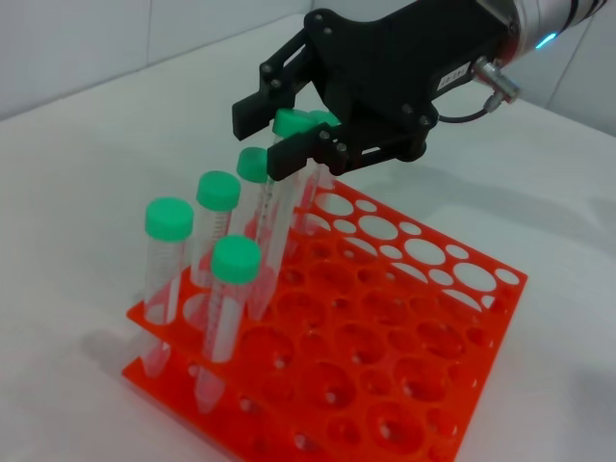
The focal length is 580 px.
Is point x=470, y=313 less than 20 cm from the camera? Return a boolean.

false

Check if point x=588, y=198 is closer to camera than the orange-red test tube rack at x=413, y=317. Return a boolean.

false

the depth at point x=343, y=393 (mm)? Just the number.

302

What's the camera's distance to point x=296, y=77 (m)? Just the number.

0.302

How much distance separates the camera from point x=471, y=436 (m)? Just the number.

0.353

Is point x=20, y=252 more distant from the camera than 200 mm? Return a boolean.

true

